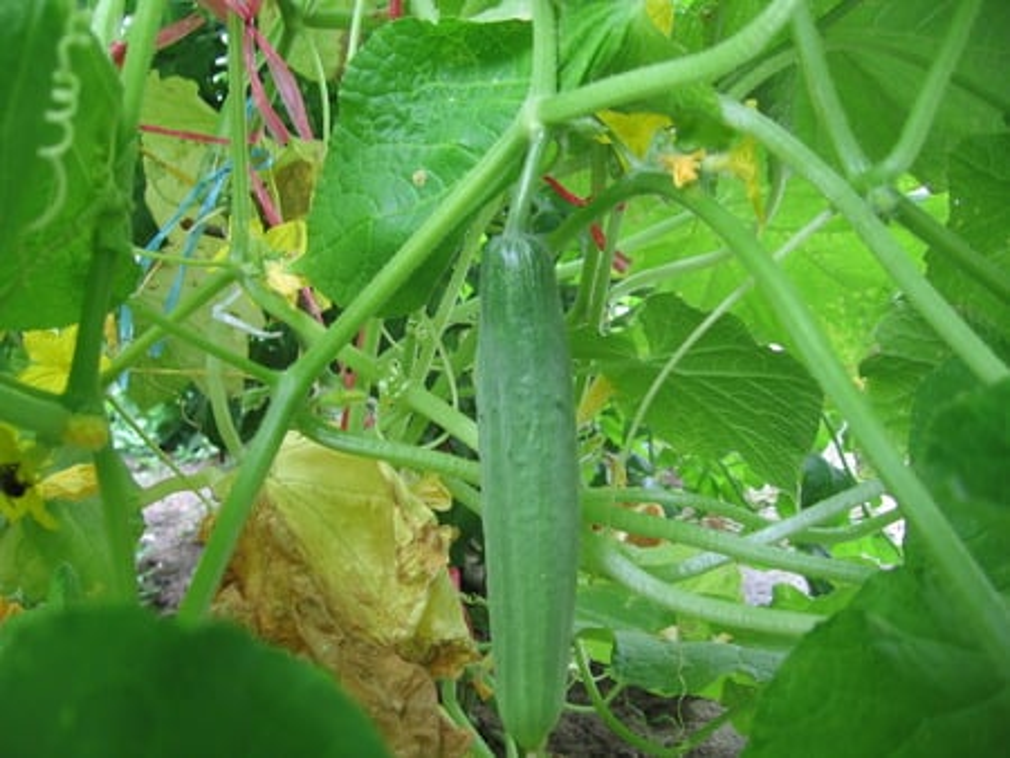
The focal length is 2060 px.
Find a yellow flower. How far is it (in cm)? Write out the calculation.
Position in the image: (50, 359)
Opposite edges: (34, 386), (70, 326)
Apparent size = sqrt((70 - 34)^2 + (386 - 326)^2) = 70 px
Physical size: about 3.2 cm
Depth = focal length * physical size / apparent size = 2060 * 3.2 / 70 = 94.2 cm
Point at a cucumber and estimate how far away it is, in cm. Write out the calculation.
Position in the image: (526, 483)
Opposite edges: (517, 236), (535, 747)
Apparent size = sqrt((535 - 517)^2 + (747 - 236)^2) = 511 px
Physical size: about 17.7 cm
Depth = focal length * physical size / apparent size = 2060 * 17.7 / 511 = 71.4 cm
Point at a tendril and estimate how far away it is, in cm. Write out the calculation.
Position in the image: (61, 117)
Opposite edges: (46, 225), (75, 19)
Apparent size = sqrt((75 - 46)^2 + (225 - 19)^2) = 208 px
Physical size: about 6.6 cm
Depth = focal length * physical size / apparent size = 2060 * 6.6 / 208 = 65.4 cm
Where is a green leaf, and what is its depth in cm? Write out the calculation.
Position in the image: (409, 146)
Opposite edges: (328, 297), (476, 25)
Apparent size = sqrt((476 - 328)^2 + (297 - 25)^2) = 310 px
Physical size: about 12.4 cm
Depth = focal length * physical size / apparent size = 2060 * 12.4 / 310 = 82.4 cm
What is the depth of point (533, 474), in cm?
71.4
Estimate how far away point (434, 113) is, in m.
0.83
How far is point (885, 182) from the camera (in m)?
0.73
